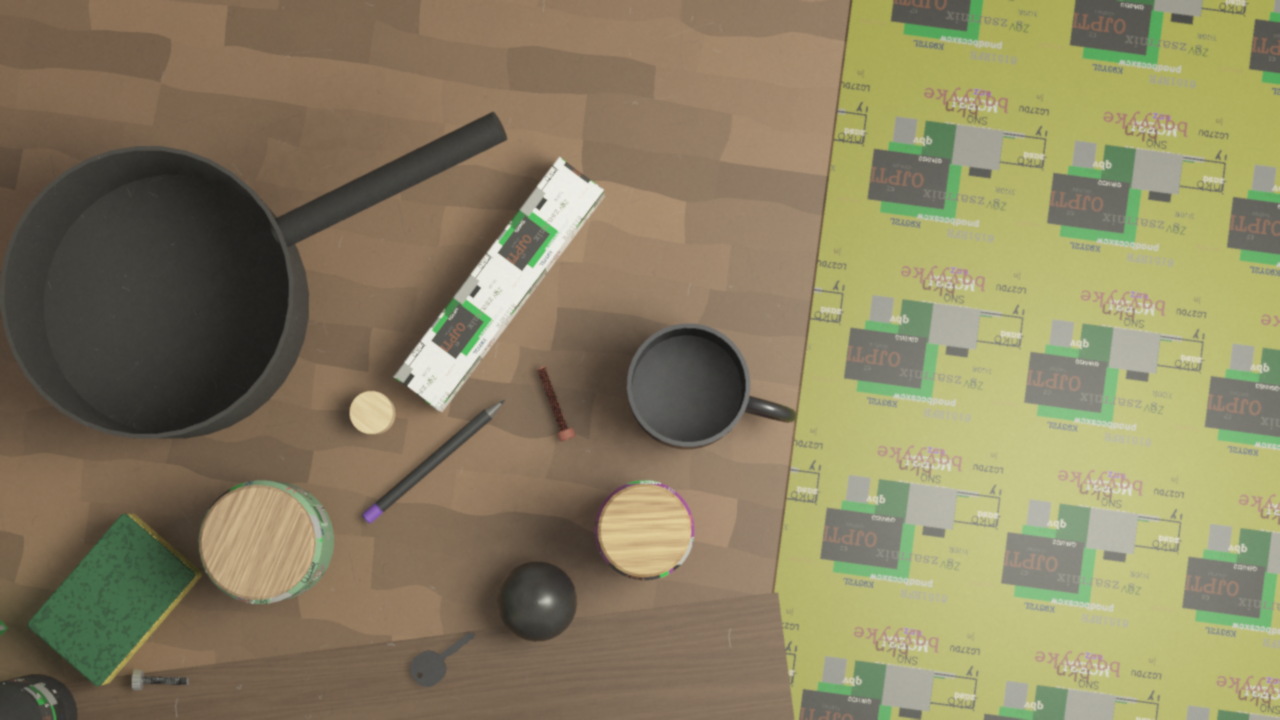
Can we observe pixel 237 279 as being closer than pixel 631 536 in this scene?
No

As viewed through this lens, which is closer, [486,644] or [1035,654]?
[486,644]

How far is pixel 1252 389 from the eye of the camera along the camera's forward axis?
9.663 feet

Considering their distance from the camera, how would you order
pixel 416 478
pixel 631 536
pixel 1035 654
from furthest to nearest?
1. pixel 1035 654
2. pixel 416 478
3. pixel 631 536

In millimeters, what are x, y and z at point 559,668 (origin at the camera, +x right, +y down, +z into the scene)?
(-58, 221, 1995)

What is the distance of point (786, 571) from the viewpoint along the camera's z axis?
2935 mm

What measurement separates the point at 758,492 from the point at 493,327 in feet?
0.739

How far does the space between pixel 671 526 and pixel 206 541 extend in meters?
0.318

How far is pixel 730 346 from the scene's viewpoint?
1927 millimetres

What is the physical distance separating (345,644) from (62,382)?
0.900 feet

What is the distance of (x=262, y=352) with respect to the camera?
2005mm

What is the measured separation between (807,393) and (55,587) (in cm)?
112.5

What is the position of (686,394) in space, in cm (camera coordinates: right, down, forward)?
(3.3, 2.5, 200.3)

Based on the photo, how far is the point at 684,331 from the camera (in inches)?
77.18

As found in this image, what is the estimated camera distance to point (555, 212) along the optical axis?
1971mm

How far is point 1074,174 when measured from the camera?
2958 mm

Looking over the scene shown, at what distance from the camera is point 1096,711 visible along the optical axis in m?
2.926
